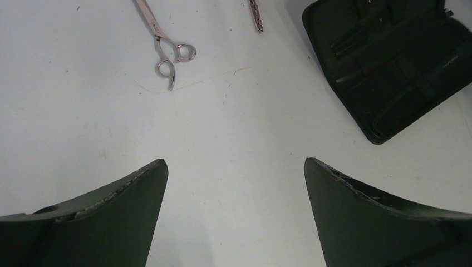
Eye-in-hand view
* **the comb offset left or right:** Right by 0.032 metres.
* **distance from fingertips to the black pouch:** 0.333 metres.
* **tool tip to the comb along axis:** 0.269 metres.
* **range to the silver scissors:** 0.335 metres.
